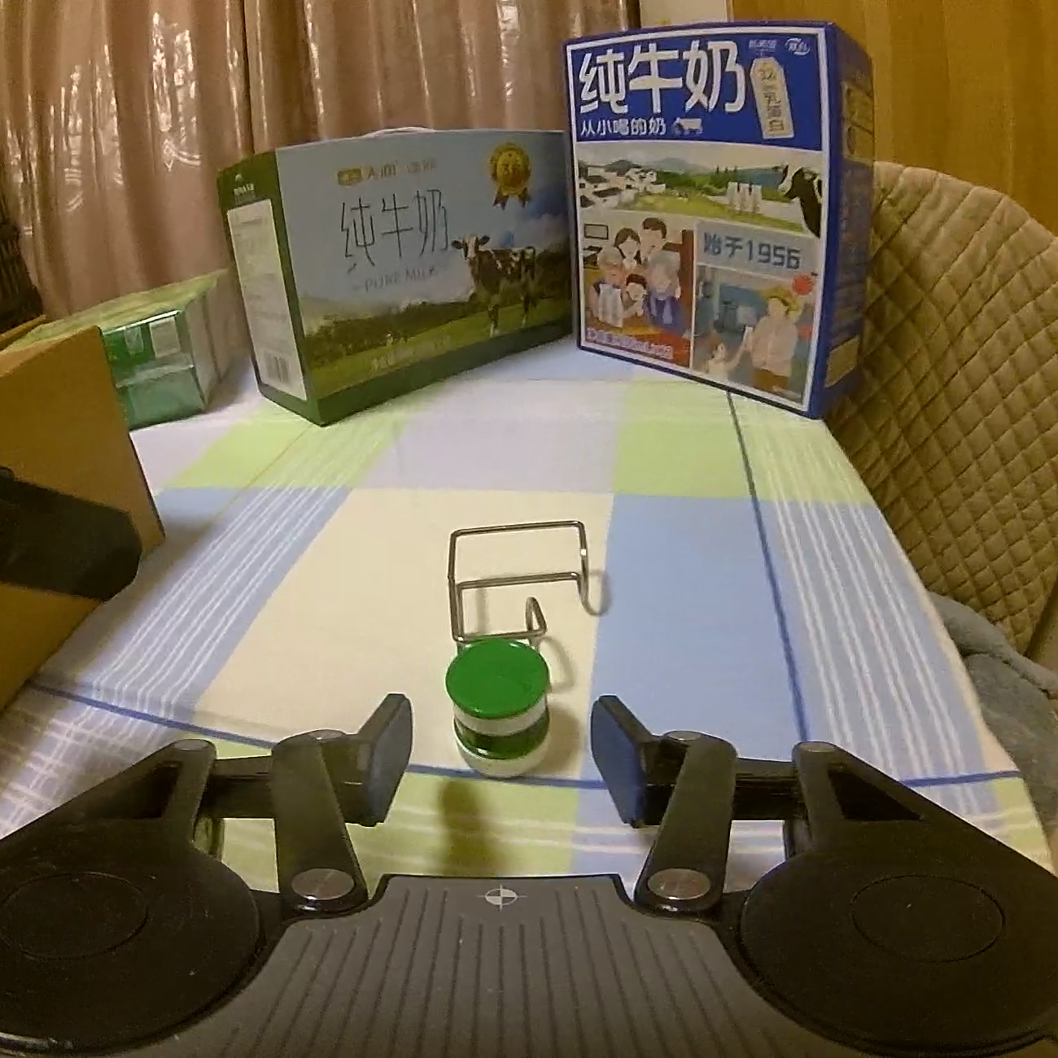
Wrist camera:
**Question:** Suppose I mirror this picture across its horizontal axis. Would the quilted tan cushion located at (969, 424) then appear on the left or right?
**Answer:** Right.

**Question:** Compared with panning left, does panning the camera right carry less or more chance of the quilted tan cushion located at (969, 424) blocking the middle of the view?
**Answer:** More.

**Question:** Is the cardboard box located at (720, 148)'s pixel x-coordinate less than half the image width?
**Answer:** No.

